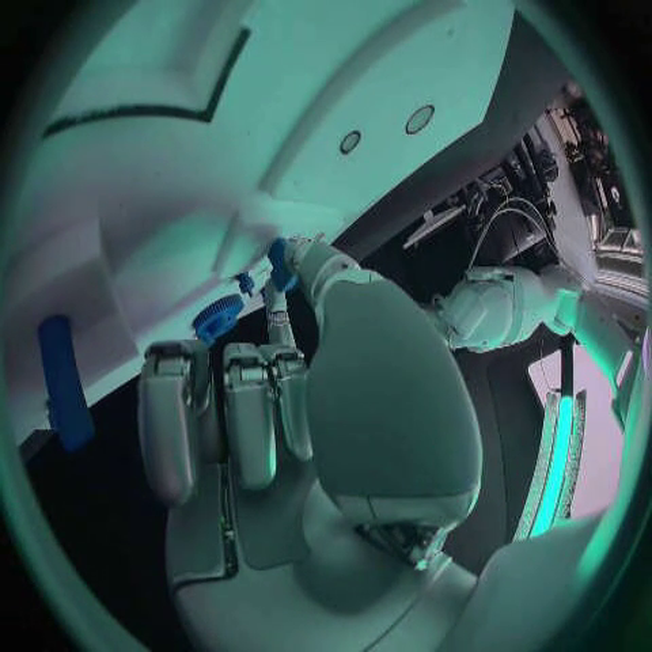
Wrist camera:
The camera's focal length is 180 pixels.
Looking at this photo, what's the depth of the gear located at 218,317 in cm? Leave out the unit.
16.8

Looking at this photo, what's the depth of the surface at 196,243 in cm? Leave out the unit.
8.0

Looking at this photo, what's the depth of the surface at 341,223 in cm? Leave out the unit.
18.2

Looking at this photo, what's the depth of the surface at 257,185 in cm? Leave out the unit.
7.6

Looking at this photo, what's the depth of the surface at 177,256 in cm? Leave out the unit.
7.5

